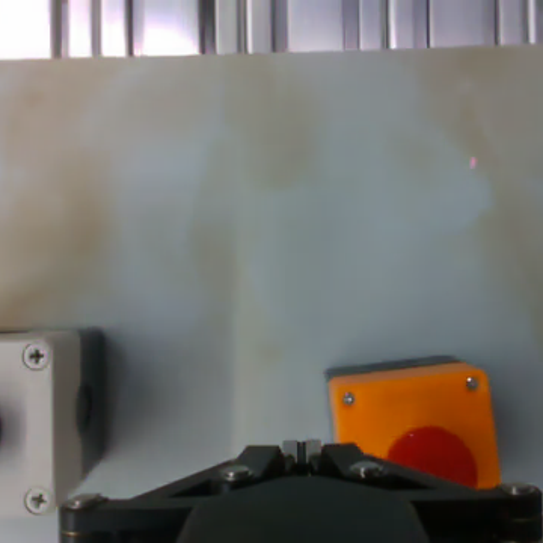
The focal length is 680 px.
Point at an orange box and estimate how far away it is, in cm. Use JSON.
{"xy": [414, 423], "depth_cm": 31.0}
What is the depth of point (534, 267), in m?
0.381
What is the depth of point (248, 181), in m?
0.374
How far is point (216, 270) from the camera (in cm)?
37.2
